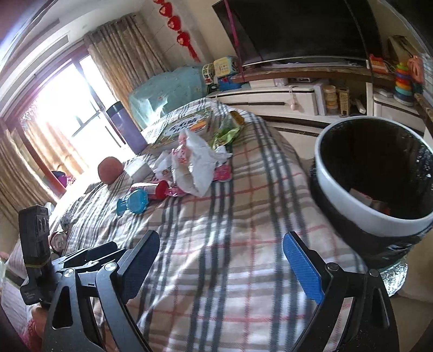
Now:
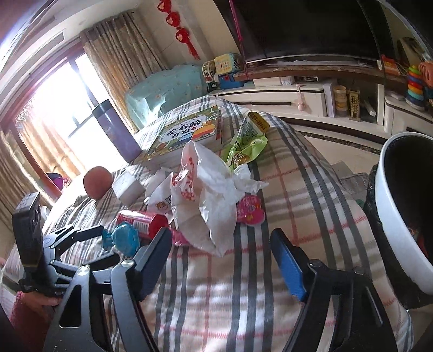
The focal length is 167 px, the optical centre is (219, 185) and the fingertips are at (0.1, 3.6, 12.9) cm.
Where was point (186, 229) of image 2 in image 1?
[181, 181]
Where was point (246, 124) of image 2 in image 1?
[227, 120]
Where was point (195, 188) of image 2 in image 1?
[186, 154]
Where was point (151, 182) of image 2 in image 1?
[158, 160]
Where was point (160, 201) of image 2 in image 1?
[165, 169]
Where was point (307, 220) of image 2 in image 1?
[260, 177]
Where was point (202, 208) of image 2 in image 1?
[190, 166]
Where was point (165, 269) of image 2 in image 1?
[165, 216]
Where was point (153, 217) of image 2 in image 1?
[159, 182]
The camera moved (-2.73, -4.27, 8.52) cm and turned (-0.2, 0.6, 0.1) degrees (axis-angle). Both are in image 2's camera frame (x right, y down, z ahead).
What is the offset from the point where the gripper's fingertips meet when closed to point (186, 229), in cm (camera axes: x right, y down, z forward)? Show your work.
In image 1: (181, 181)
Lens distortion: small
With the camera's turn undone = (181, 181) rotated by (0.2, -0.6, -0.1) degrees = (179, 180)
Parallax in y = 180 − 229 = -49 px
Pixels from centre = 180 − 185 = -5 px
Depth = (focal length × move down − pixels from centre × move ahead) ÷ parallax = (167 × (-4.27) − (-5) × 8.52) ÷ (-49) = (-713.09 − (-42.6)) ÷ (-49) = -670.49 ÷ (-49) = 13.7 cm
Right of the camera ≈ -2.9 cm
Down from the camera ≈ 3.7 cm
From the fingertips = (right, down, depth) − fingertips = (-2.9, 3.7, 13.7) − (0.1, 3.6, 12.9) = (-3.0, 0.1, 0.8) cm
Between the fingers? maybe
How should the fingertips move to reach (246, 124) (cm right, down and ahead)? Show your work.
In image 1: (227, 120)
Lens distortion: small
With the camera's turn undone = (227, 120) rotated by (0.2, -0.6, -0.1) degrees = (225, 119)
Parallax in x = 225 − 246 = -21 px
Pixels from centre = 225 − 219 = 6 px
Depth = (focal length × move right − pixels from centre × move ahead) ÷ parallax = (167 × (-2.73) − 6 × 8.52) ÷ (-21) = (-455.91 − 51.12) ÷ (-21) = -507.03 ÷ (-21) = 24.1 cm
Right of the camera ≈ 4.0 cm
Down from the camera ≈ -9.4 cm
From the fingertips = (right, down, depth) − fingertips = (4.0, -9.4, 24.1) − (0.1, 3.6, 12.9) = (3.9, -13.0, 11.2) cm
Between the fingers? no
